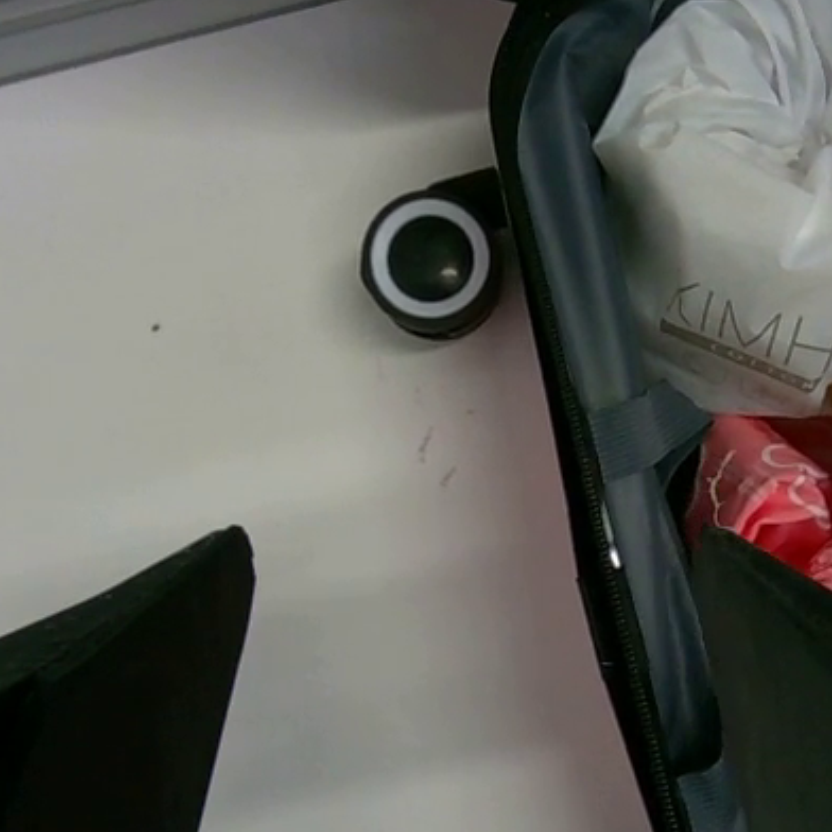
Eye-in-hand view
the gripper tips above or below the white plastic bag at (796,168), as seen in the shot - below
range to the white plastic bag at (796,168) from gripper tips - 0.159m
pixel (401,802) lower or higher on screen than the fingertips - lower
